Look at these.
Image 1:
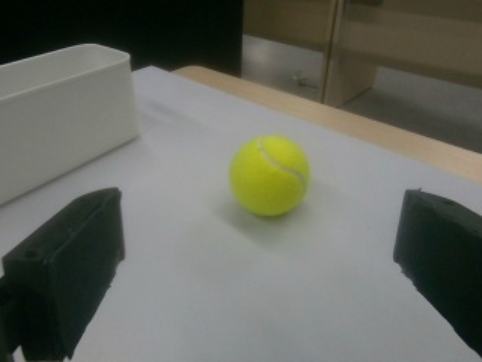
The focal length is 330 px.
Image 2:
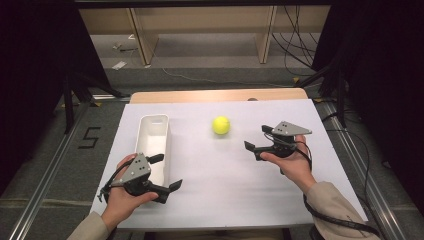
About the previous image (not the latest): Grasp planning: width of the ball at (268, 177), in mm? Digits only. 64
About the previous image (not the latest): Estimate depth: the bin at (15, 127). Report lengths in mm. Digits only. 287
